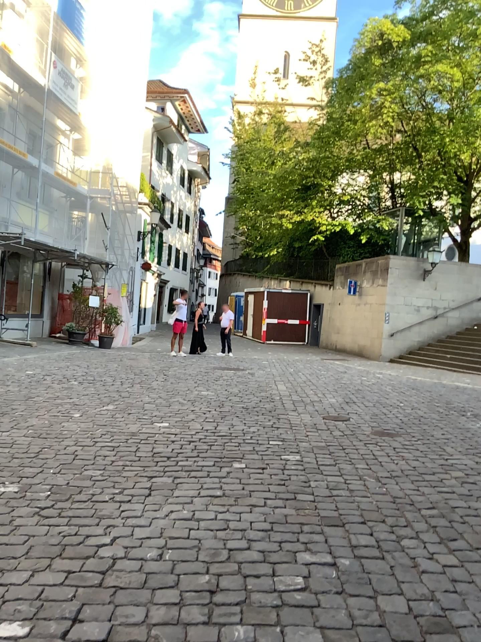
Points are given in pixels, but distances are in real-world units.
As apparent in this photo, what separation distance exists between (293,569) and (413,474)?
2055 millimetres

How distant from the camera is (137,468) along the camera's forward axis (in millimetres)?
4137

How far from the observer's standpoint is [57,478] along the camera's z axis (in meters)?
3.82

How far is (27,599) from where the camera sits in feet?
7.48

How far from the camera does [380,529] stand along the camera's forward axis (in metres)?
3.20

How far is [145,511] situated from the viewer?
3.28 meters

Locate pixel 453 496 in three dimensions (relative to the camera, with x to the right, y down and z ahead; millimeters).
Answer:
(1544, 1316, 3848)

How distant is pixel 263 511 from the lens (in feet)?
11.1

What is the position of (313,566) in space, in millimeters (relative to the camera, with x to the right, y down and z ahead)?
(369, 1265, 2670)

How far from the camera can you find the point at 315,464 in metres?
4.47

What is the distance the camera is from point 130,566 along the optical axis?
102 inches

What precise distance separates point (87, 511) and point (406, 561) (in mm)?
1853

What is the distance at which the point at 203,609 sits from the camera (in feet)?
7.38

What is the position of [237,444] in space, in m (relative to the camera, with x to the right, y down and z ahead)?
(-0.01, 1.21, 4.97)
